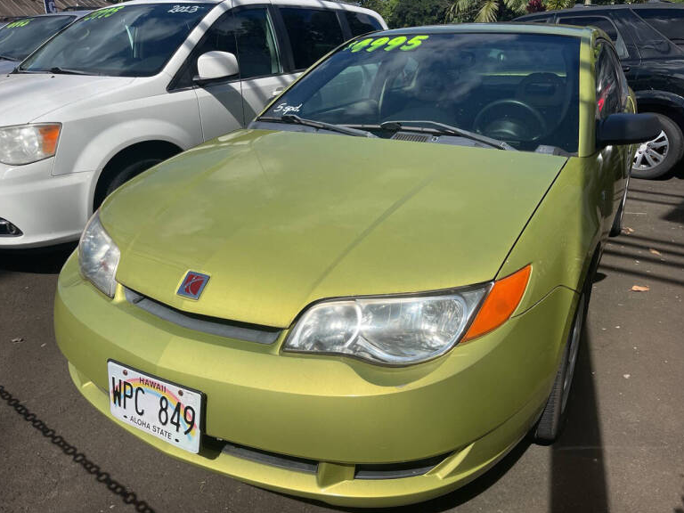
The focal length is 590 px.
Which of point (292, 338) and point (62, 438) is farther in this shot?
point (62, 438)

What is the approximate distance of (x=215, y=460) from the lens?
1692 mm

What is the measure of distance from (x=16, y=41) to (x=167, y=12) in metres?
3.19

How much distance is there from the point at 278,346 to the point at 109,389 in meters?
0.60

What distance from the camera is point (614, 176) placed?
2950 mm

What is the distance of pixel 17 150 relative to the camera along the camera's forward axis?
11.0 ft

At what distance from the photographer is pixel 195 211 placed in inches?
81.8

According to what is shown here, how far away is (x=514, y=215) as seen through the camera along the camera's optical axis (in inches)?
75.1

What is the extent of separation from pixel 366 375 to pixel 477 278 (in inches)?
16.3

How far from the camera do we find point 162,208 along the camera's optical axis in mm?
2132

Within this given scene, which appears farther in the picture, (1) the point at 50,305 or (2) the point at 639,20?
(2) the point at 639,20

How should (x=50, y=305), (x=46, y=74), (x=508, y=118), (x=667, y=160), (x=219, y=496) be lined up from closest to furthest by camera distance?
1. (x=219, y=496)
2. (x=508, y=118)
3. (x=50, y=305)
4. (x=46, y=74)
5. (x=667, y=160)

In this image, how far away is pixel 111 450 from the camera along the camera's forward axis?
2.23m

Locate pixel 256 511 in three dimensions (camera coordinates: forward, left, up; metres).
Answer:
(1.97, 0.29, -0.85)

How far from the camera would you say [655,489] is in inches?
80.5

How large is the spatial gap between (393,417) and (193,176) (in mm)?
1344

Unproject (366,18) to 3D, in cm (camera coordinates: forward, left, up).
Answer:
(593, -24, 237)

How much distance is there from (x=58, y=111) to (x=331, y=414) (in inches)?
110

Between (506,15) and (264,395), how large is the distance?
108ft

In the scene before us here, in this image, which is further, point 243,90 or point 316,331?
point 243,90

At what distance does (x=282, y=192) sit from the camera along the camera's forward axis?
2150 mm

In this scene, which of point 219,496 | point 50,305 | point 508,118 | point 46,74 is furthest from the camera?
point 46,74

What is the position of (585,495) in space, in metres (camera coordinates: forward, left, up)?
(2.03, -0.84, -0.82)
